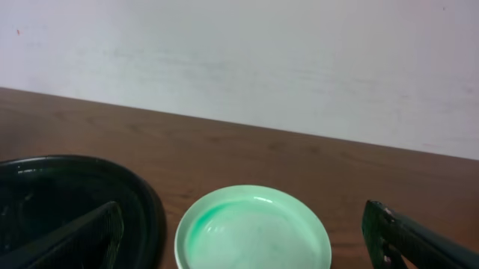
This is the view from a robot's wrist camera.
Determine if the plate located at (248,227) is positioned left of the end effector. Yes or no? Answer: no
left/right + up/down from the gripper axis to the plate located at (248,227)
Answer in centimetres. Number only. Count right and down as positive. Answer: [1.5, 18.5]
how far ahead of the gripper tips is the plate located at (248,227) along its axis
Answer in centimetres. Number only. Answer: 17.8
